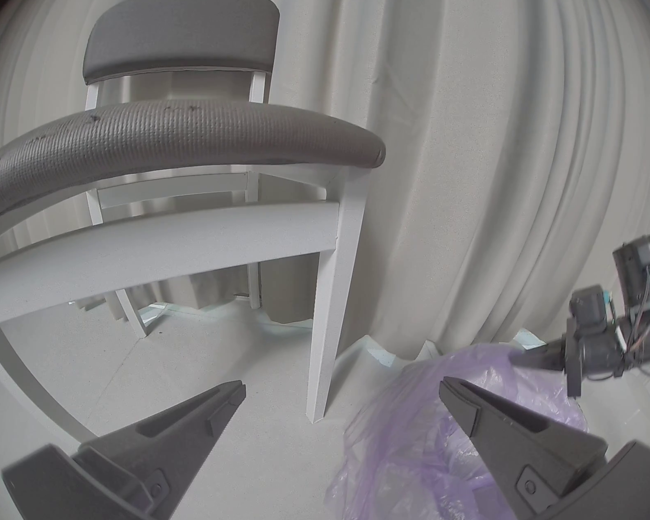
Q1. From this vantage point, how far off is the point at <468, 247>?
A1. 33.0cm

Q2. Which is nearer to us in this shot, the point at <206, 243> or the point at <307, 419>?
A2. The point at <206, 243>

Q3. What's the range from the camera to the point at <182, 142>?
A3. 7.9cm

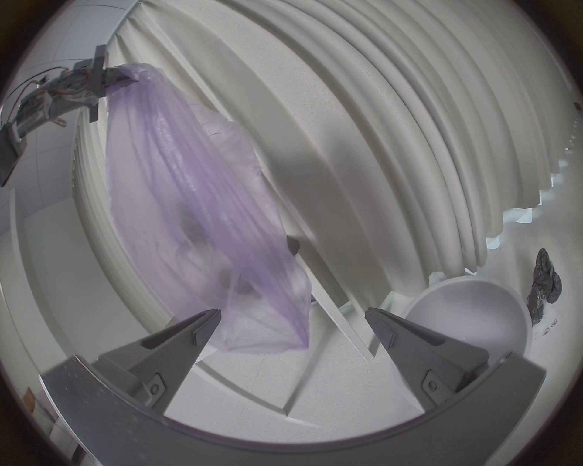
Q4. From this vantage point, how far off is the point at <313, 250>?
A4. 47.2cm

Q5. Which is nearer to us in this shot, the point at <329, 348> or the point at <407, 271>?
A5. The point at <407, 271>

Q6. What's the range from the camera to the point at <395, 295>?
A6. 49.6cm

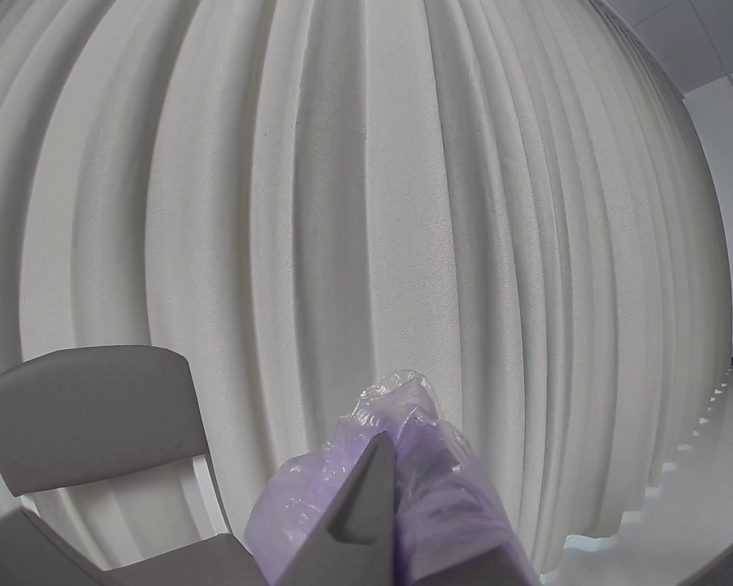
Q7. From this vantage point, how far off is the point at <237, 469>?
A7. 36.0cm

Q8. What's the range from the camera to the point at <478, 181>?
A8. 41.4cm

